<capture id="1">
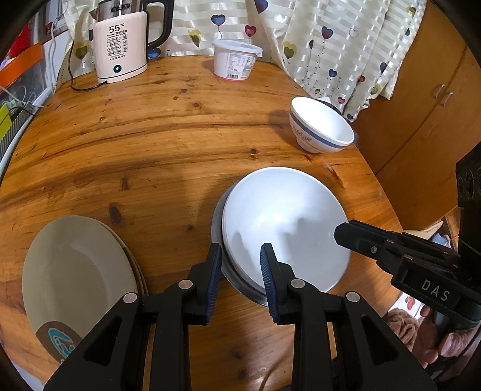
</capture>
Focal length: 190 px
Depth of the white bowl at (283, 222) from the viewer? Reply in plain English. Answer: It's 16.9 cm away.
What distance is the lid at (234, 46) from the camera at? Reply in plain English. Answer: Estimated at 29.0 cm.
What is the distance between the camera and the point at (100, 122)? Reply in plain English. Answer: About 22.8 cm from the camera.
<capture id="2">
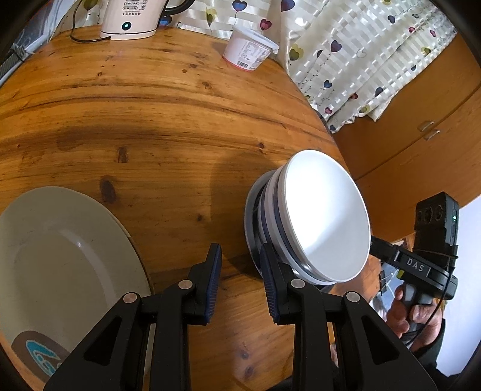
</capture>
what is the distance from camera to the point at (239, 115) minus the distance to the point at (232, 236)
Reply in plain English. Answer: It's 8.3 cm deeper.
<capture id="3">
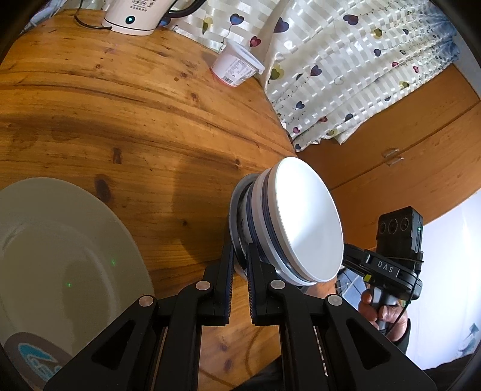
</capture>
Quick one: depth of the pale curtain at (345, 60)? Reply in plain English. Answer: Roughly 57.4 cm.
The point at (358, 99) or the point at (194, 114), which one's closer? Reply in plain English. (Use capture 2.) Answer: The point at (194, 114), by the look of it.
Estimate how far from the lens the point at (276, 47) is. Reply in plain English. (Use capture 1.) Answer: It's roughly 43.5 cm from the lens.
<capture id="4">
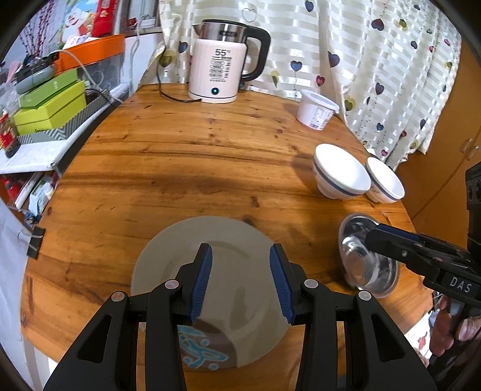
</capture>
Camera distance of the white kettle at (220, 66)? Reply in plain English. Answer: Roughly 36.8 cm from the viewpoint.
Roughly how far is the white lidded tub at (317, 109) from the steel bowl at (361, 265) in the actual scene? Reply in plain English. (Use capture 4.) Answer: Roughly 38.6 cm.
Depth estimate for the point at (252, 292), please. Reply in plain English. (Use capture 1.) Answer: The depth is 12.1 cm.
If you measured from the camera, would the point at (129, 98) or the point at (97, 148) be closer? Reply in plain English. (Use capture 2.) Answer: The point at (97, 148) is nearer.
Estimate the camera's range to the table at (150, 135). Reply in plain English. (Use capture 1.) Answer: Depth: 23.1 cm.
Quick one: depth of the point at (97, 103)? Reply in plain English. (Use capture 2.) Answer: About 14.8 cm from the camera.
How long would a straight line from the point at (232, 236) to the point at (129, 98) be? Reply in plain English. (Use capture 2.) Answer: About 20.5 cm apart.
